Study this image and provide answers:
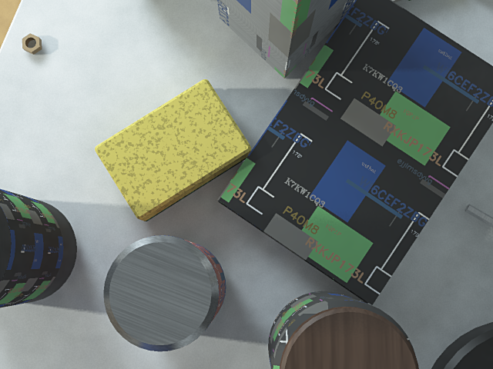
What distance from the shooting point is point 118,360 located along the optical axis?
53.8cm

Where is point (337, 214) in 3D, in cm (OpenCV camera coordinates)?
(6.4, 2.1, 52.5)

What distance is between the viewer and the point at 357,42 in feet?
1.76

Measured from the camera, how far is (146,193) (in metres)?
0.52

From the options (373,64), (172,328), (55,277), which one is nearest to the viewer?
(172,328)

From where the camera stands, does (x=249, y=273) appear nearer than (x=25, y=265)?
No

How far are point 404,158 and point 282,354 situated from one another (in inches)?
7.53

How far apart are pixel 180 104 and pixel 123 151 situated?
2.04 inches

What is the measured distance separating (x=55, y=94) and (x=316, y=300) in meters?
0.26

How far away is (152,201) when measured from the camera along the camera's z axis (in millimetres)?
519

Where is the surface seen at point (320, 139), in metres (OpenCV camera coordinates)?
(0.053, -0.032, 0.531)

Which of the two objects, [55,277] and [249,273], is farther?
[249,273]

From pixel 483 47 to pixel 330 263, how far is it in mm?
202

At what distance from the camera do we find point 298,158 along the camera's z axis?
52.9 cm

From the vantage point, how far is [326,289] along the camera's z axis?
1.778 ft

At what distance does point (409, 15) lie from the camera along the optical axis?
1.770 feet

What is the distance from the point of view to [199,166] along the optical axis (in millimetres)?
521
